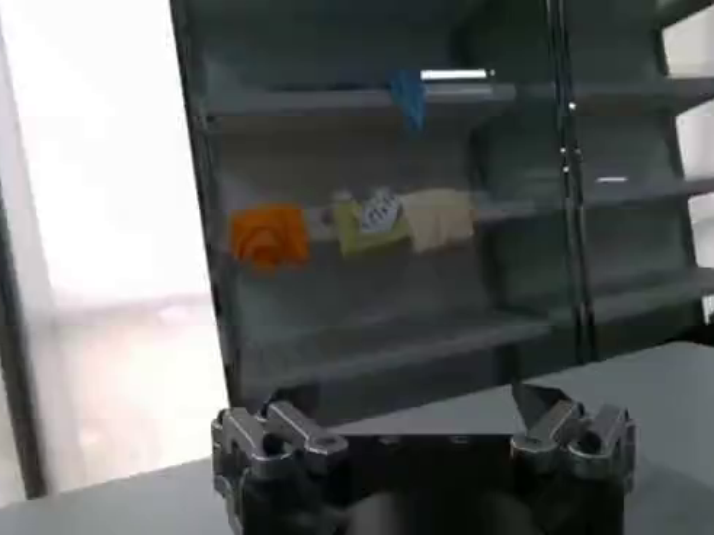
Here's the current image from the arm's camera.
[request] Which one is more distant from the lens: point 131,499 or point 157,367?
[reply] Point 157,367.
[request] Range to point 117,448, in m?
[reply] 1.66 m.
[request] What's the camera's distance to point 128,294, in m?
[reply] 1.65 m.
[request] Give me the direct distance from point 157,367 to point 128,294. I need it in m.
[reply] 0.26 m.
[request] Is point 658,140 more distant from the camera than 4 m?
[reply] Nope.
[request] Any idea how far point 658,140 is from point 53,188, in m?
[reply] 2.27 m.
[request] Tell me the distance between point 163,358 and point 117,448. I need it in m.
[reply] 0.34 m.
